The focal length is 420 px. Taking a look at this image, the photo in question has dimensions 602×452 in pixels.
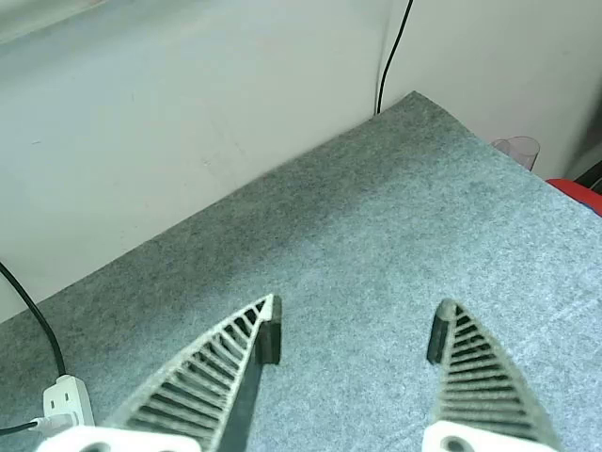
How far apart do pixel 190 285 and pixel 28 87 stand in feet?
0.687

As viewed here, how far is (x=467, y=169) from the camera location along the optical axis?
0.451m

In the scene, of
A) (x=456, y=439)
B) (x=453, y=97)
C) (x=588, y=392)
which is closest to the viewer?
(x=456, y=439)

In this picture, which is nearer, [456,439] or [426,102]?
[456,439]

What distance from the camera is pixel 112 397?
36.3 cm

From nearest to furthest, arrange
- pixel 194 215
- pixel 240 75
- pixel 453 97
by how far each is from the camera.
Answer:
pixel 240 75 → pixel 194 215 → pixel 453 97

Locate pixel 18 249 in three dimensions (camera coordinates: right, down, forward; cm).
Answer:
(-25.9, 2.0, 37.5)

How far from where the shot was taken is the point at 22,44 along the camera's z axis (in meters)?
0.280

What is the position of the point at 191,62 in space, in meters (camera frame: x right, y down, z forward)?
(-0.102, -0.137, 0.358)

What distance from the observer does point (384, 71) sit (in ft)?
1.615

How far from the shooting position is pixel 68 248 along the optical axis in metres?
0.403

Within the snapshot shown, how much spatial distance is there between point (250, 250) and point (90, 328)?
0.165 meters

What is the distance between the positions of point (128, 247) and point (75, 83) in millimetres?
180

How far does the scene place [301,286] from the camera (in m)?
0.399

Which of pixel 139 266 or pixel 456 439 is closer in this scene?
pixel 456 439

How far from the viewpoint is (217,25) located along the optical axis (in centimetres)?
35.1

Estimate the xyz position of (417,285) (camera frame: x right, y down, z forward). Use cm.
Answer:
(9.5, 5.4, 38.6)

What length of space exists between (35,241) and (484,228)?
0.415 meters

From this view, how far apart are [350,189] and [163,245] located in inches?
8.08

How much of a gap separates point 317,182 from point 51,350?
304 millimetres

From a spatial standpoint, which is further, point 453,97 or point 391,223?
point 453,97

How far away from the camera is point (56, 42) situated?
11.49 inches

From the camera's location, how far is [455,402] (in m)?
0.086
